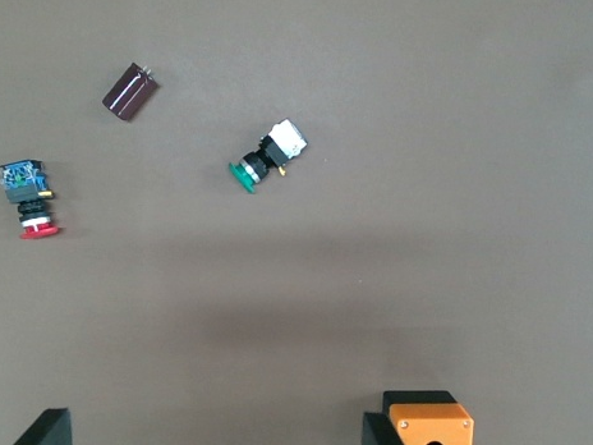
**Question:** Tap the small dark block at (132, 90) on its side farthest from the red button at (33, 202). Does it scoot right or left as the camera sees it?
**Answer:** left

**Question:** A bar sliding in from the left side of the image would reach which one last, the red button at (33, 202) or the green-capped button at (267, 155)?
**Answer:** the green-capped button

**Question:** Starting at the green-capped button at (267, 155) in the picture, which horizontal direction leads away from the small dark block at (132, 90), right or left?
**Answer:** right

